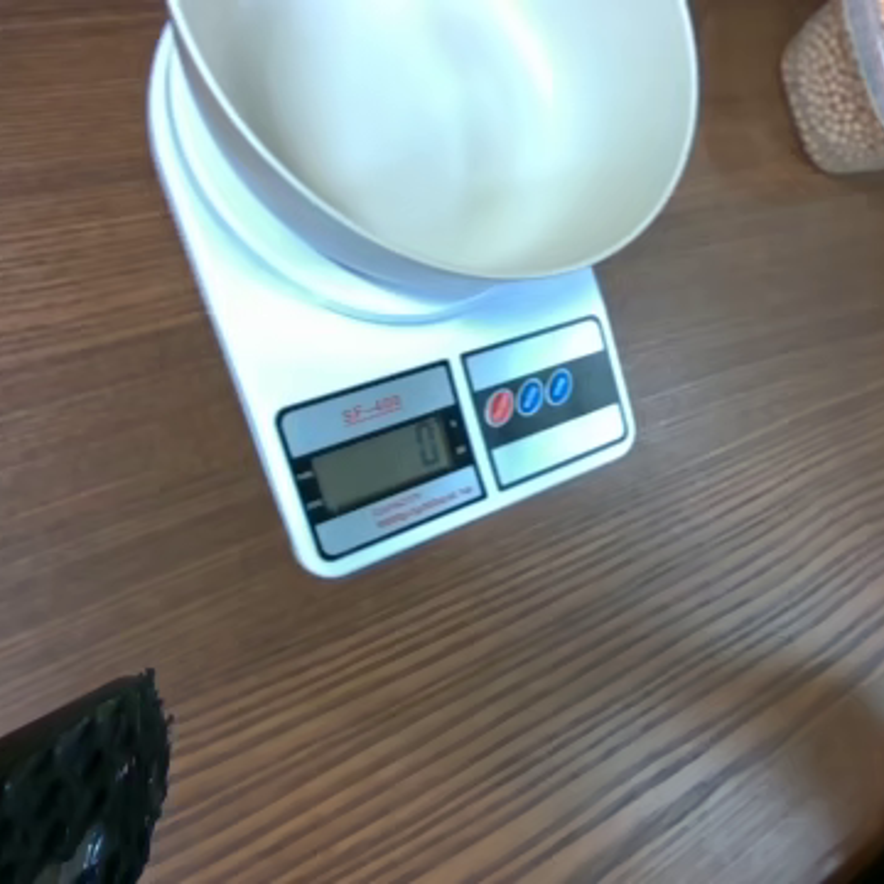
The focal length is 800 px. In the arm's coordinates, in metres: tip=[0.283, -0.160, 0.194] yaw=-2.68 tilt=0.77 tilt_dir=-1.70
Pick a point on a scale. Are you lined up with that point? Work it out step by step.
Scale: at (430, 408)
Where the gripper would land if lowered vertically: (268, 623)
Gap right in the picture ~ 0.049 m
Gap up in the picture ~ 0.078 m
Picture right, in the arm's axes = (cos(yaw), sin(yaw)) = (cos(-2.68), sin(-2.68)) = (-0.895, -0.445)
Picture up, in the arm's axes = (-sin(yaw), cos(yaw)) = (0.445, -0.895)
Move = gap right * picture right + gap up * picture up = 0.049 * (-0.895, -0.445) + 0.078 * (0.445, -0.895) = (-0.009, -0.092) m
Target = tip + move = (0.283, -0.160) + (-0.009, -0.092) = (0.274, -0.252) m
Distance to move = sqrt((-0.009)**2 + (-0.092)**2) = 0.092 m
Lined up (within 0.02 m)? 0.092 >= 0.02, so no
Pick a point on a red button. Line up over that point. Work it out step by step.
Red button: at (499, 403)
Where the gripper would land if lowered vertically: (268, 623)
Gap right in the picture ~ 0.077 m
Gap up in the picture ~ 0.083 m
Picture right, in the arm's axes = (cos(yaw), sin(yaw)) = (cos(-2.68), sin(-2.68)) = (-0.895, -0.445)
Picture up, in the arm's axes = (-sin(yaw), cos(yaw)) = (0.445, -0.895)
Move = gap right * picture right + gap up * picture up = 0.077 * (-0.895, -0.445) + 0.083 * (0.445, -0.895) = (-0.032, -0.109) m
Target = tip + move = (0.283, -0.160) + (-0.032, -0.109) = (0.251, -0.269) m
Distance to move = sqrt((-0.032)**2 + (-0.109)**2) = 0.114 m
Lined up to begin with (within 0.02 m)? 0.114 >= 0.02, so no
